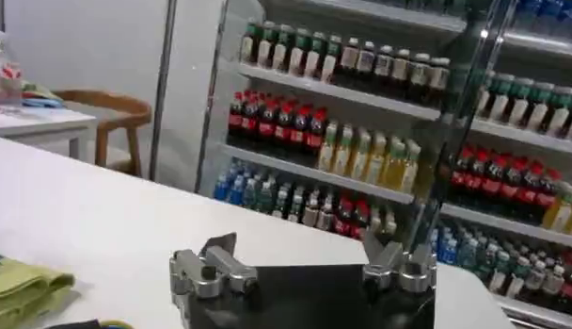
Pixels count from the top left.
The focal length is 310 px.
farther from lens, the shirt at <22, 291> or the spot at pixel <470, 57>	The spot at pixel <470, 57>.
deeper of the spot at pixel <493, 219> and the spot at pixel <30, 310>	The spot at pixel <493, 219>.
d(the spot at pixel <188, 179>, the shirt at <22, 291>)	1.88 m.
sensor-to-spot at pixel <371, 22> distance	1.39 m.
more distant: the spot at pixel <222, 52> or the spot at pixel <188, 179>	The spot at pixel <188, 179>.
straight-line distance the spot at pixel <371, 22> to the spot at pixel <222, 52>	0.67 m.
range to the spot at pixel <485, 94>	1.22 m.
